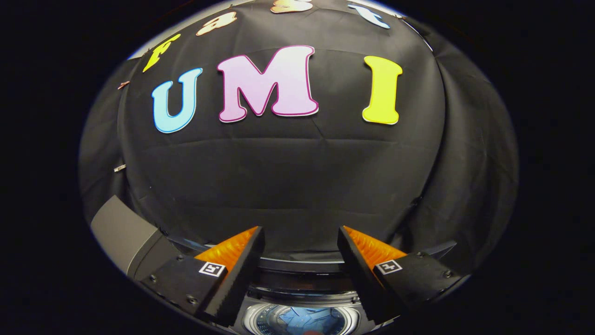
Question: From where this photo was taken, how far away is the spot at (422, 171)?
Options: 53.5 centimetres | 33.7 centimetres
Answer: 53.5 centimetres

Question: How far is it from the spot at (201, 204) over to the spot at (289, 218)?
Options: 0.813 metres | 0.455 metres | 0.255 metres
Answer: 0.455 metres

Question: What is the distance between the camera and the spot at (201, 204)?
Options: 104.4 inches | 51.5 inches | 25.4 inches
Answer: 25.4 inches

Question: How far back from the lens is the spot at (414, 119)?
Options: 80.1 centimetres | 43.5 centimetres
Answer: 43.5 centimetres

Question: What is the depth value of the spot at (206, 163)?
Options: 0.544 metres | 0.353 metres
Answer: 0.544 metres

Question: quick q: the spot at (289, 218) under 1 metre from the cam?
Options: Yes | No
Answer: Yes

